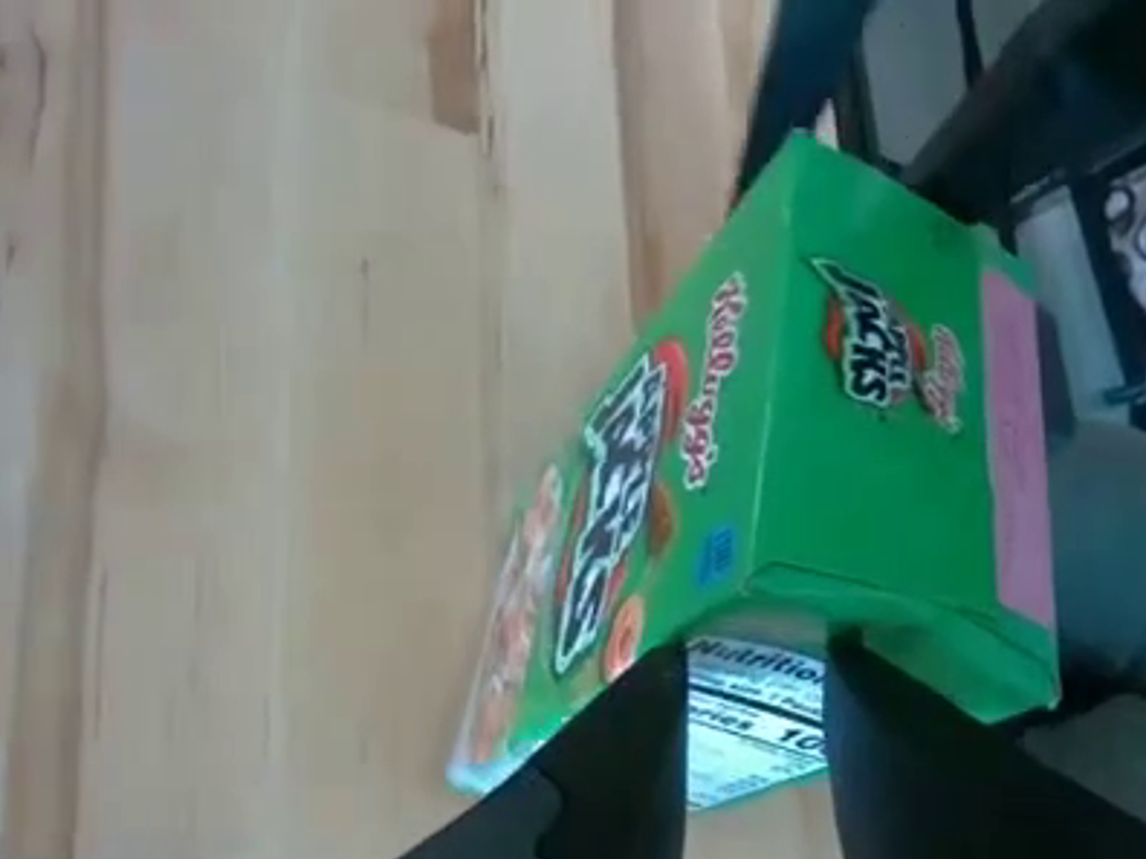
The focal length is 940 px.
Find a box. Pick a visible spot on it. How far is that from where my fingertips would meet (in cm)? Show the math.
Where the fingertips would meet: pixel (770, 692), depth ≈ 11.0 cm
Box: pixel (788, 496), depth ≈ 10.2 cm
Ahead = object depth − fingertip depth = 10.2 − 11.0 = -0.8 cm
Right of the fingertips ≈ 0.1 cm
Down from the fingertips ≈ -2.3 cm
Distance = √(ahead² + right² + down²) = √((-0.8)² + 0.1² + (-2.3)²) = 2.4 cm
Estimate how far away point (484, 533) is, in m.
0.216
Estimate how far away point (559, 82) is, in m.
0.260
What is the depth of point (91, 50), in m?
0.187
